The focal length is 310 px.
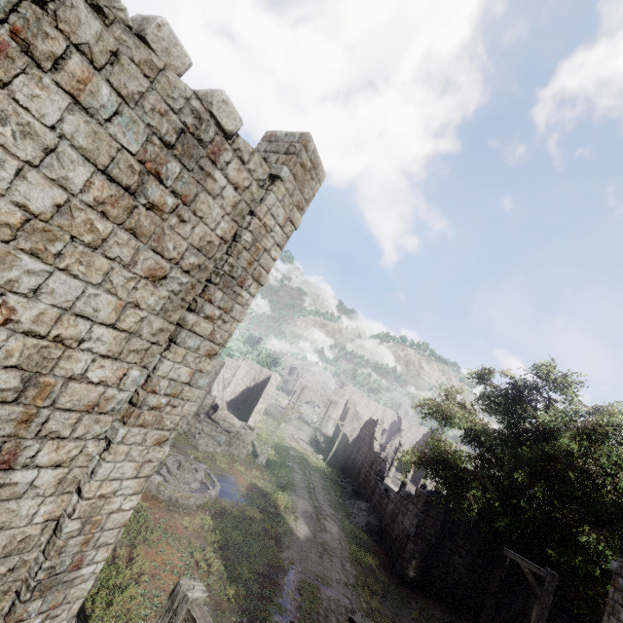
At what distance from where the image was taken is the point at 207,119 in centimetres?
520

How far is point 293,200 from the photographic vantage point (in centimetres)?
721

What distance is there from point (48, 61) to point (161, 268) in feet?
9.30

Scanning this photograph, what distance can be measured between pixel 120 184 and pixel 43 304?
1957 mm

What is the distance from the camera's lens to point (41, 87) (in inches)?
138

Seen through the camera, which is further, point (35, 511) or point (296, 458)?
point (296, 458)

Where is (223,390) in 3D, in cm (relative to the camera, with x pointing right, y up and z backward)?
(-1071, -965, -3788)

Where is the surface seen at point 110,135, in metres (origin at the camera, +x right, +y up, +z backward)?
(-2.70, 2.36, -4.19)

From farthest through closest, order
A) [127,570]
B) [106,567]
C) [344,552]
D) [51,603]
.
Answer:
1. [344,552]
2. [127,570]
3. [106,567]
4. [51,603]

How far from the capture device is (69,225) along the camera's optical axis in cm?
416

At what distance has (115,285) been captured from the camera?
16.1 feet

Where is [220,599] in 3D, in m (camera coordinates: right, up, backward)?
(-2.94, -9.28, -10.05)

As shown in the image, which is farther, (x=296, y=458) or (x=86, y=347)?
(x=296, y=458)

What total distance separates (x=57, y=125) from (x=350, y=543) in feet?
72.7

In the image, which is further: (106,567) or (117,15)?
(106,567)

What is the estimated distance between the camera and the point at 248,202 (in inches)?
257

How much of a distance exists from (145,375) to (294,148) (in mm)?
5602

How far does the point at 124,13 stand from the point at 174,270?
136 inches

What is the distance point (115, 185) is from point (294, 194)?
3.75 meters

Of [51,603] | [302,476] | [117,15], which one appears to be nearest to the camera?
[117,15]

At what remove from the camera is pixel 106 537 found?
5.96m

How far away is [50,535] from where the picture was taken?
5.26 m

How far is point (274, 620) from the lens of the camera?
1010 cm
